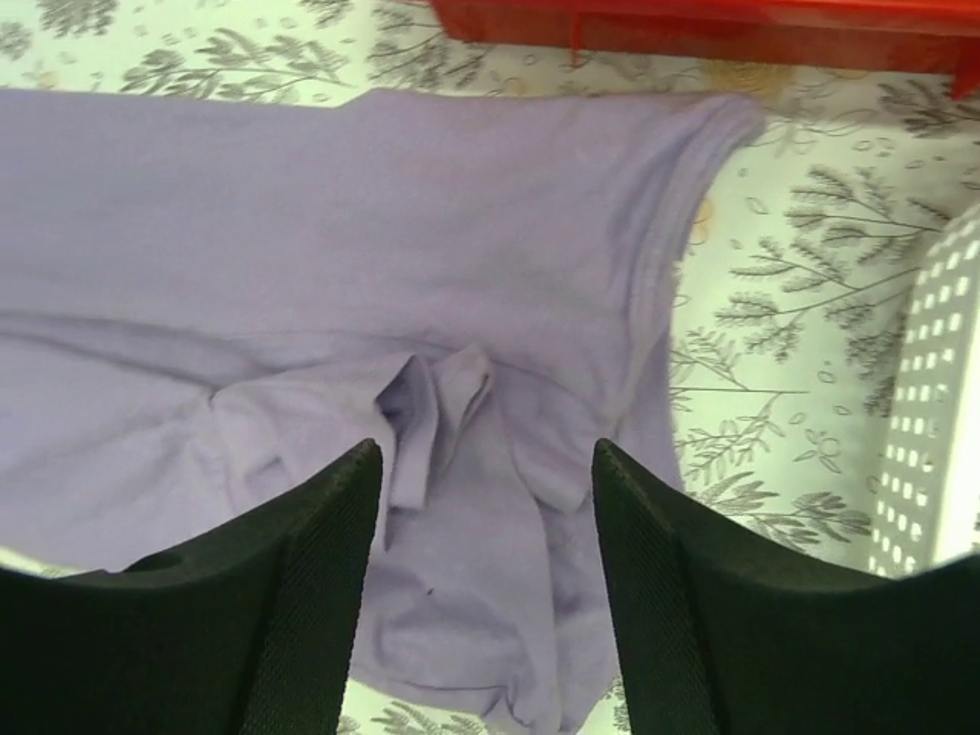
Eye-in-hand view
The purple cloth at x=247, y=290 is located 178 mm from the end effector's fingertips.
